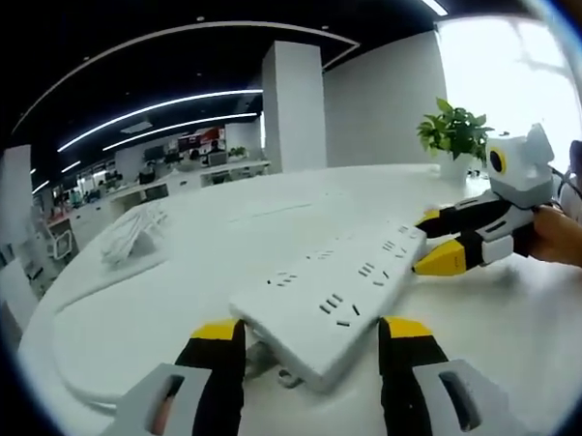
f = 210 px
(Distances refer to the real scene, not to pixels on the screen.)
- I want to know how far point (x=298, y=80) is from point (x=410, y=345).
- About 3131 mm.
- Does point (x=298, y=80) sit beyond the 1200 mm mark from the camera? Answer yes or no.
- Yes.
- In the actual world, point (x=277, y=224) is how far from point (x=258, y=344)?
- About 245 mm.
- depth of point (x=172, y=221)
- About 417 mm.
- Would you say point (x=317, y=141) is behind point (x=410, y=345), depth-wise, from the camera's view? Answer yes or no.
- Yes.
